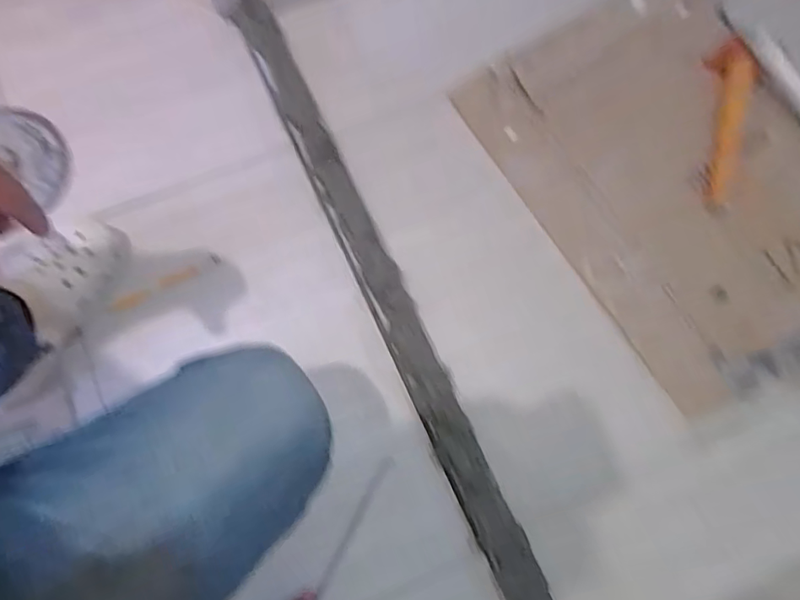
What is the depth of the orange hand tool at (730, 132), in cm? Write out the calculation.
Opposite edges: (723, 43), (723, 203)
Physical size parallel to the image plane ≈ 23.4 cm
Size in the image = 203 − 43 = 160 px
Focal length ≈ 510 px
Depth = focal length × physical size ÷ size in the image = 510 × 23.4 ÷ 160 = 74.6 cm
